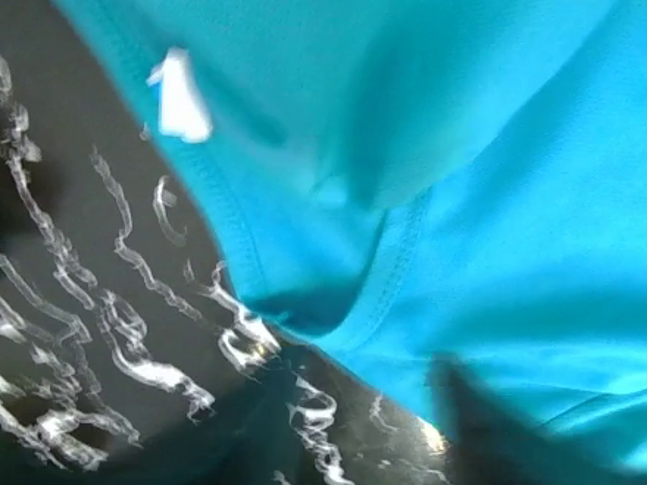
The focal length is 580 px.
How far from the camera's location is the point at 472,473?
94 mm

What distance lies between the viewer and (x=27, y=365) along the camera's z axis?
29.1 cm

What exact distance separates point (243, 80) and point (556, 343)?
14.9 centimetres

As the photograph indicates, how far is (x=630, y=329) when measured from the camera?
0.212 meters

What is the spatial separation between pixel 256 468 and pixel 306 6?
0.125 metres

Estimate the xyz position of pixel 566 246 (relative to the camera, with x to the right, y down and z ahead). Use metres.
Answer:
(0.085, 0.001, 0.194)

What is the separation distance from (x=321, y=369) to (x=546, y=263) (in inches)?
4.68

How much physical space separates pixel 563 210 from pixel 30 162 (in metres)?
0.191

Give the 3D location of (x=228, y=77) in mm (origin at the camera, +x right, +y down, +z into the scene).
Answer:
(-29, -50, 182)

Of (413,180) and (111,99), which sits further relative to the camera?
(111,99)

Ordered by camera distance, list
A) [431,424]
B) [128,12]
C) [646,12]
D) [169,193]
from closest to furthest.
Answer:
[646,12]
[128,12]
[169,193]
[431,424]

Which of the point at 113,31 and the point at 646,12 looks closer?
the point at 646,12

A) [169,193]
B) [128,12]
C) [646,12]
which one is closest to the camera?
[646,12]

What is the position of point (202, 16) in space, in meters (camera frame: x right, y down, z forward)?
(-0.035, -0.065, 0.175)

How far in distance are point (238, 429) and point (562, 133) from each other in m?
0.134

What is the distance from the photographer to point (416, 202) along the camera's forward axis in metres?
0.189

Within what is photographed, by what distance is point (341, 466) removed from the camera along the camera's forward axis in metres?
0.313

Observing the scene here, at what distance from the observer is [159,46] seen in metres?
0.185

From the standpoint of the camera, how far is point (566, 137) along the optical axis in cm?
17.0

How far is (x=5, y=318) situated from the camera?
272mm

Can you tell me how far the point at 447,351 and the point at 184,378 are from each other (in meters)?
0.132

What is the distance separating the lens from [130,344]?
0.898ft
